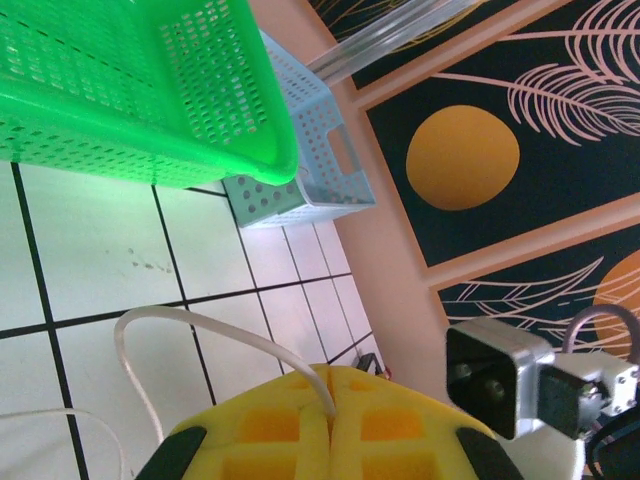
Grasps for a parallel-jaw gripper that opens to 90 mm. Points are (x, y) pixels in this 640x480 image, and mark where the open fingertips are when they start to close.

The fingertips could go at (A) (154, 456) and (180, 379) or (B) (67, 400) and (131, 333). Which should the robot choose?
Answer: B

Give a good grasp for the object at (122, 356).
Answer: [[86, 405], [130, 329]]

